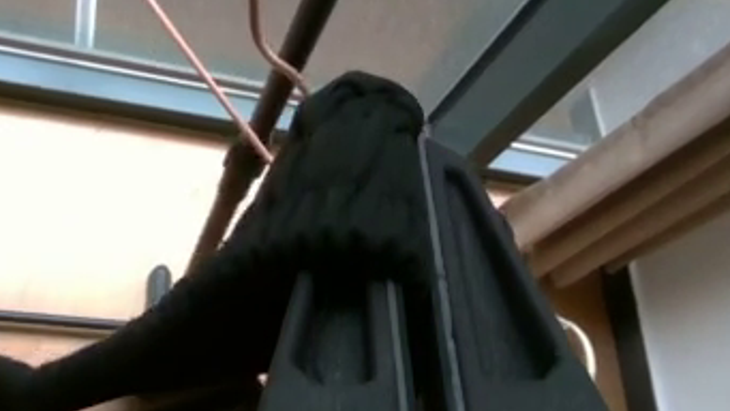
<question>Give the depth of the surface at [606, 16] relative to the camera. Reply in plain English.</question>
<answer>The surface at [606, 16] sits about 109 cm away.</answer>
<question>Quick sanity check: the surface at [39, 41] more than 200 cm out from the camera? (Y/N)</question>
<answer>N</answer>
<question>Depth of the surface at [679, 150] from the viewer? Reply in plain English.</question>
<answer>Roughly 121 cm from the viewpoint.</answer>
